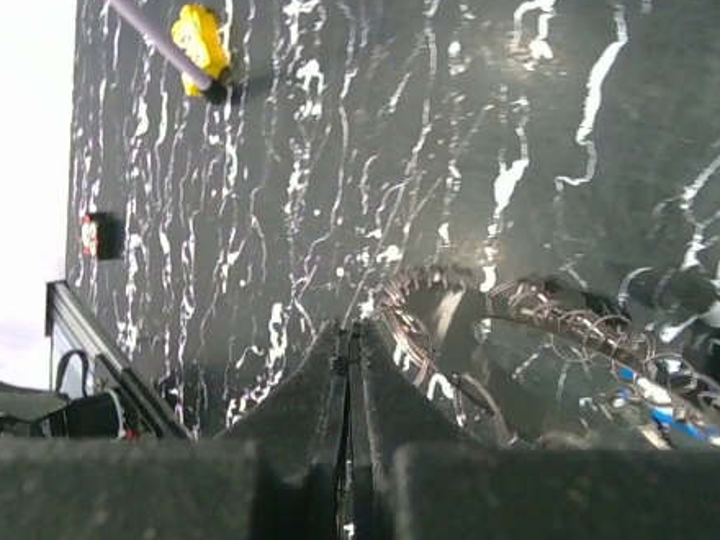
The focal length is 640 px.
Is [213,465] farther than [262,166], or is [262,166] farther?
[262,166]

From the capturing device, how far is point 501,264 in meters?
0.35

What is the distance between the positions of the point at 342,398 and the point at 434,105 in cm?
30.5

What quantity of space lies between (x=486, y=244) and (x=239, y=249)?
10.59 inches

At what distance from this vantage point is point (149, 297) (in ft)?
2.35

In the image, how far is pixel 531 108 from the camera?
1.072 ft

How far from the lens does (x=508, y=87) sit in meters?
0.34

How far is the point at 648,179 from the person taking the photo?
0.935ft

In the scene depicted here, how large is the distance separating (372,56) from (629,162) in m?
0.19

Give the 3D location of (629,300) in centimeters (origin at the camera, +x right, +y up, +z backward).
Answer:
(12.5, -1.4, -29.8)

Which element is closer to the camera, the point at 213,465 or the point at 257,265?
the point at 213,465

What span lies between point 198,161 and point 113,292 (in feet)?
0.95

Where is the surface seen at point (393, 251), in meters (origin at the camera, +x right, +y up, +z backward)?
(0.022, 0.012, -0.414)

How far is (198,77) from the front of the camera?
51.7 cm

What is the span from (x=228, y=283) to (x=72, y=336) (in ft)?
1.61

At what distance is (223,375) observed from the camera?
60.3cm

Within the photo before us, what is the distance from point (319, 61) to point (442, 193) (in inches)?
5.84

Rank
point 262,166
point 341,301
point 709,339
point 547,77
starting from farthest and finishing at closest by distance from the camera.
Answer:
point 262,166
point 341,301
point 547,77
point 709,339

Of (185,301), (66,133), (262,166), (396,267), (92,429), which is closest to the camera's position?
(396,267)

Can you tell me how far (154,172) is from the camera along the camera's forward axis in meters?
0.68

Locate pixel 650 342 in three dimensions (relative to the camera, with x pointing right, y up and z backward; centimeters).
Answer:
(13.1, -3.3, -28.9)

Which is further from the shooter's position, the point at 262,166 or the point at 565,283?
the point at 262,166

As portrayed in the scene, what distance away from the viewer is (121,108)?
2.395 feet
